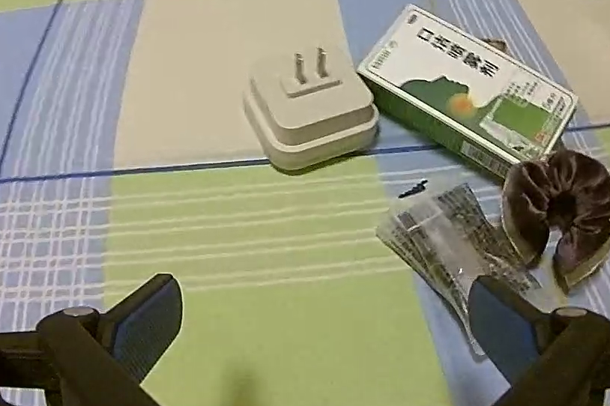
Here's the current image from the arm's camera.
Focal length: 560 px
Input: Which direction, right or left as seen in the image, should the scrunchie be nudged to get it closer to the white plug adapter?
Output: left
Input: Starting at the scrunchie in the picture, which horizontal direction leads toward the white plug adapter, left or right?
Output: left
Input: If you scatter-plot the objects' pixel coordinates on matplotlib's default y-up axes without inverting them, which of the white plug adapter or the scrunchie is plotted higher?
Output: the scrunchie
